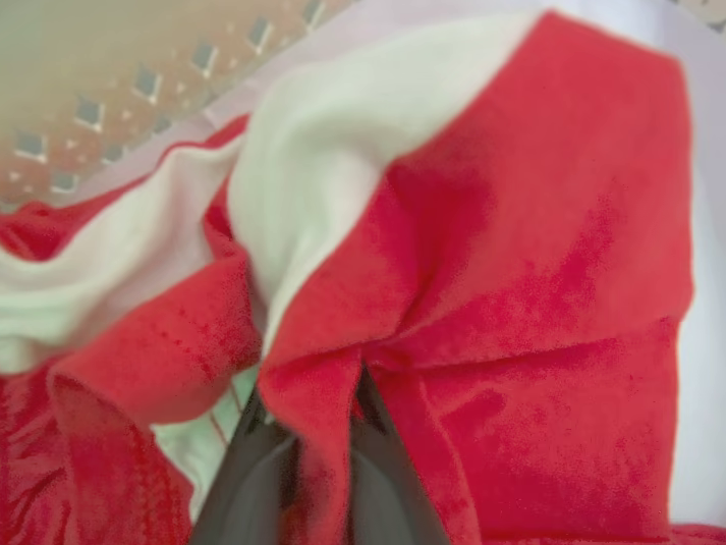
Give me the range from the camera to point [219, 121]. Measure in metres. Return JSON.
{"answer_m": 0.117}
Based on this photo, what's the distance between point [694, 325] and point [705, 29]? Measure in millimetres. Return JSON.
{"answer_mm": 73}
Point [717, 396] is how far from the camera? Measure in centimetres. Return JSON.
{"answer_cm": 14.6}
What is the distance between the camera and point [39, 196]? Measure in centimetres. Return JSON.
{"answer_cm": 10.6}
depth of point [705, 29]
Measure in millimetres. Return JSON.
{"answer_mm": 128}
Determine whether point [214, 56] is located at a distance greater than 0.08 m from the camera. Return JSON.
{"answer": true}
